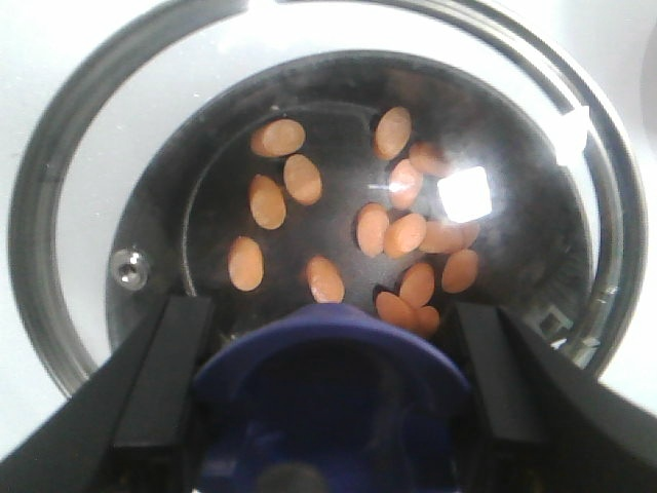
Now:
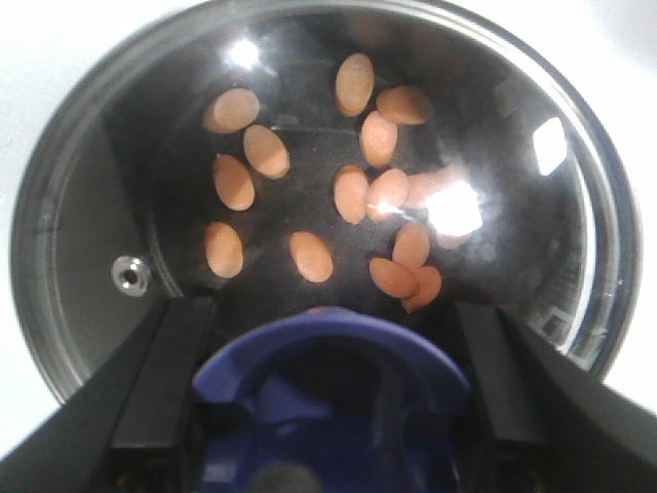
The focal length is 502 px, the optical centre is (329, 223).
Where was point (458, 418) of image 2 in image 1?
on the gripper
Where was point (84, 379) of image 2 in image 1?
hidden
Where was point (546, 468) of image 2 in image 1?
on the gripper
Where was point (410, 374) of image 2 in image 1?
on the gripper
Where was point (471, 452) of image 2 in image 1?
on the gripper
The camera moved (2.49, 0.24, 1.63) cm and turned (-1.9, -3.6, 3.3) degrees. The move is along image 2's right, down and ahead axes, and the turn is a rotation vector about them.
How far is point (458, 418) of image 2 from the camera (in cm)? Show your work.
Same point in image 1: it moves with the camera, so can't triangulate
Depth by eye ~ 8.9 cm
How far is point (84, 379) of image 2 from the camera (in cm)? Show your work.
Same point in image 1: hidden, so can't triangulate
Depth by eye ~ 18.9 cm
